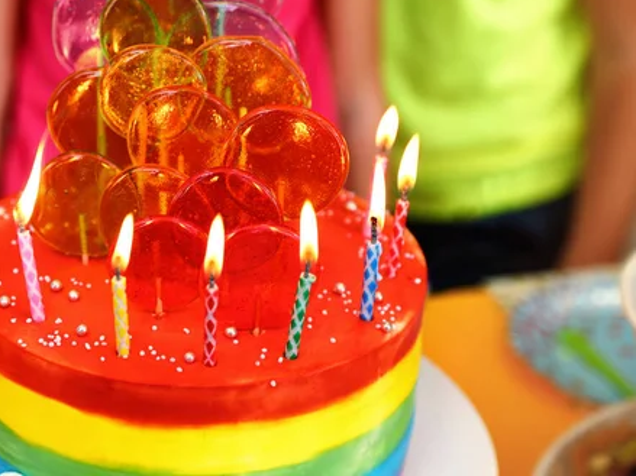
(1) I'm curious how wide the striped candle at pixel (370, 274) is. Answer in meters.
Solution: 0.006 m
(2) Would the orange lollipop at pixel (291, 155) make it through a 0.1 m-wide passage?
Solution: Yep
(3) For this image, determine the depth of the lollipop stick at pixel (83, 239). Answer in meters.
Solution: 0.725 m
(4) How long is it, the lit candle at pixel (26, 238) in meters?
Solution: 0.077 m
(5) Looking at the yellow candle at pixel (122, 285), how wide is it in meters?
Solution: 0.005 m
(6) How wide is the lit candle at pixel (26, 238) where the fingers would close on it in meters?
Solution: 0.006 m
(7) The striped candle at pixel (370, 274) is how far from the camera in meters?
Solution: 0.668 m
